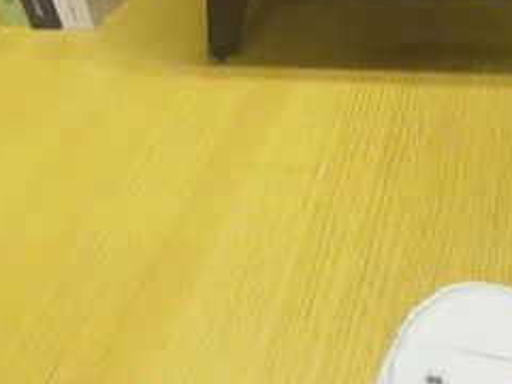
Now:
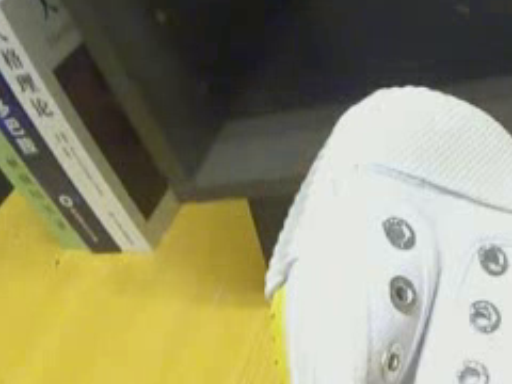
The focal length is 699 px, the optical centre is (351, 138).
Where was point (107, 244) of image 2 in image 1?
[50, 18]
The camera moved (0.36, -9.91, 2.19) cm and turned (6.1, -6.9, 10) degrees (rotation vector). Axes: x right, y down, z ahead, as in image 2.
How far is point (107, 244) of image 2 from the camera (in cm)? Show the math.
In image 1: (50, 18)
Lens distortion: too large to triangulate
Depth by eye ≈ 47.8 cm
